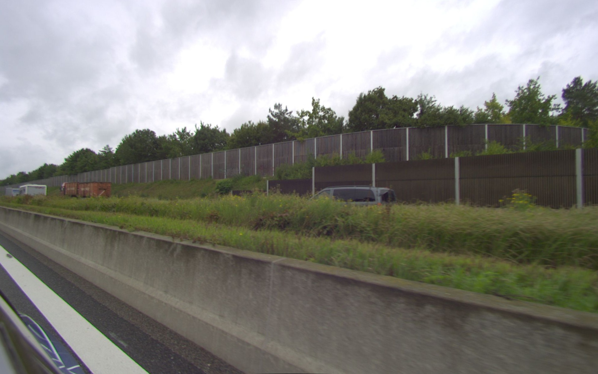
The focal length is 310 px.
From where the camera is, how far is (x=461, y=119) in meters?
33.4

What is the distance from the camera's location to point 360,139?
37684mm

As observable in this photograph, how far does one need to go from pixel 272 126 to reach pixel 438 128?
2383 cm

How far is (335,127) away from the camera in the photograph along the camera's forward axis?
146 ft

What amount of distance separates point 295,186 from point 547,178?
1874cm

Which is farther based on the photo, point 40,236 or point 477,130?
point 477,130

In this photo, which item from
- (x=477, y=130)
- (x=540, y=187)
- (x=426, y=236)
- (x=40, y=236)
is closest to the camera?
(x=426, y=236)

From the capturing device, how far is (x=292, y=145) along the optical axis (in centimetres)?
4458

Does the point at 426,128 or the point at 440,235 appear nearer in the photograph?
the point at 440,235

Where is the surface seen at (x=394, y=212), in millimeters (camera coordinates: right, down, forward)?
(1234, 321, 3838)

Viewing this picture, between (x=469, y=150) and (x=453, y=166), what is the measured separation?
15479 millimetres

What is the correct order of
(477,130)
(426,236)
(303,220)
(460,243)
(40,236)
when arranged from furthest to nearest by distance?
(477,130)
(40,236)
(303,220)
(426,236)
(460,243)

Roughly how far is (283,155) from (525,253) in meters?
43.2

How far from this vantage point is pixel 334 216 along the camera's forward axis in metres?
4.37

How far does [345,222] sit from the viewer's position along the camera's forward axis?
4.20 metres

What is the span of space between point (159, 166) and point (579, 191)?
71621 mm

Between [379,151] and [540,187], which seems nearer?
[540,187]

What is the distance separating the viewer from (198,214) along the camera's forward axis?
643 centimetres

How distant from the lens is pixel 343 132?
43.1 metres

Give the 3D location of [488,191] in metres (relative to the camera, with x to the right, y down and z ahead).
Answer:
(12.04, 0.32, 19.26)

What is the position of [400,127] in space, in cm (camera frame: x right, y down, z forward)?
(1236, -655, 3609)

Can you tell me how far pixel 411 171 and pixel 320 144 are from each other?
1988 centimetres

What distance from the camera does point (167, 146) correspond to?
6873 cm
